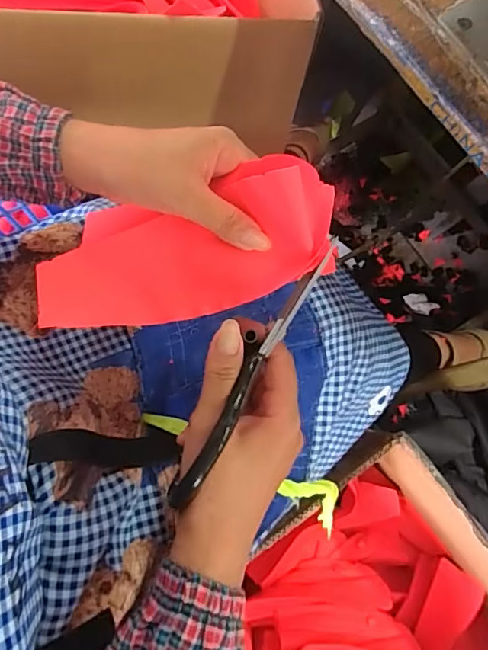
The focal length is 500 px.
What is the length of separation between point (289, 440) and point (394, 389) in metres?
0.314

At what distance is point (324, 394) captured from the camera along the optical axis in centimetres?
48.0

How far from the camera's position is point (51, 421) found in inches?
14.46

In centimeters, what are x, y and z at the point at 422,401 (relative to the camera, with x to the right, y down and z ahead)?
(33.4, 12.4, 104.4)

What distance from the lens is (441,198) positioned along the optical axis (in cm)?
97.9

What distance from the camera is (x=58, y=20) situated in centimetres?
36.5

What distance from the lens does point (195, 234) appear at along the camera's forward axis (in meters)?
0.326

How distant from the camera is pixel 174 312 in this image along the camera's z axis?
1.095 feet

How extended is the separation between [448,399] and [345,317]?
2.162 ft

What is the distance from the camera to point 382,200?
1067 millimetres

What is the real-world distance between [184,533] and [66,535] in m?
0.096

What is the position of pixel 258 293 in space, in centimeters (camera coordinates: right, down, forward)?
(0.6, -2.7, 32.5)

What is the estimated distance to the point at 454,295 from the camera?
1.110m

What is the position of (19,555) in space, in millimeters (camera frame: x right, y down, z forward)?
(-111, 105, 252)

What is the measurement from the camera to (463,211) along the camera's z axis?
3.238 feet

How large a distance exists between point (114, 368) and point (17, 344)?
3.52 inches
